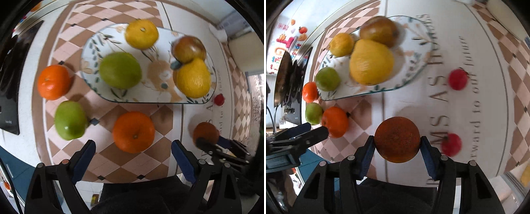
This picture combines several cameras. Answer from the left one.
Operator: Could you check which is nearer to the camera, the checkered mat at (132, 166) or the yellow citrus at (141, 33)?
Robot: yellow citrus
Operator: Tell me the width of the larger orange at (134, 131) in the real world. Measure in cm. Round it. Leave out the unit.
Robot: 6
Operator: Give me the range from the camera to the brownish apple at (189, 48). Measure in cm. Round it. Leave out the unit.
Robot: 12
